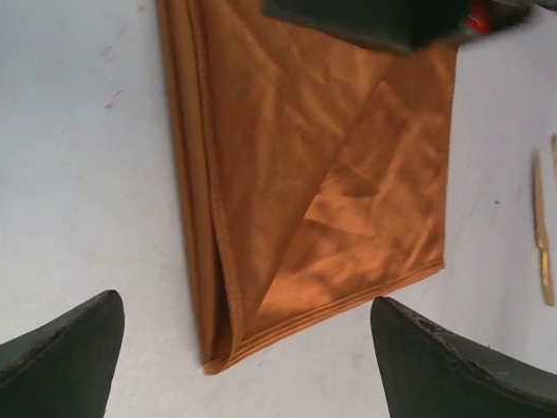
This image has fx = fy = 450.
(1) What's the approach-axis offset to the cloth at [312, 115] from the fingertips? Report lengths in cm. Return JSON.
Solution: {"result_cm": 15.0}
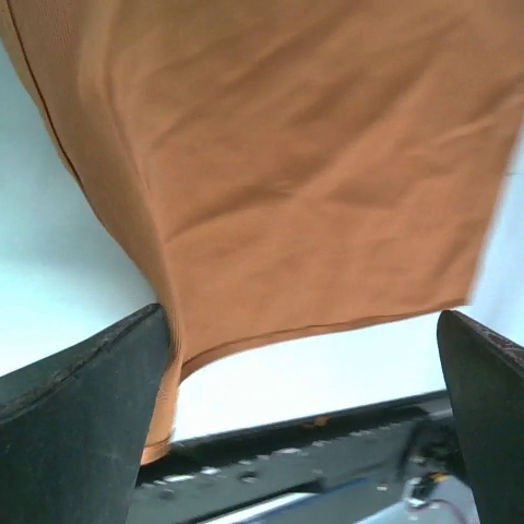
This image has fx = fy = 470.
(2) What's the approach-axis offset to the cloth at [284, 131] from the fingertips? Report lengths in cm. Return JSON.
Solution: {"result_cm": 14.4}
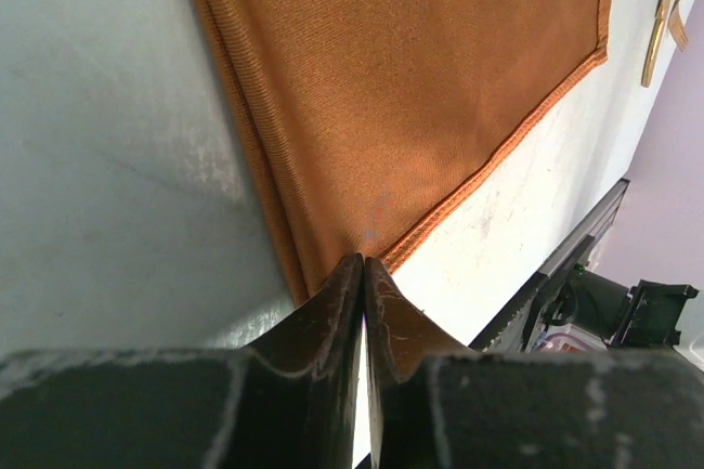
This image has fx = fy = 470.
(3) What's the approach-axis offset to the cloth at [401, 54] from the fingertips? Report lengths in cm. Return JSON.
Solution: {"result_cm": 3.5}
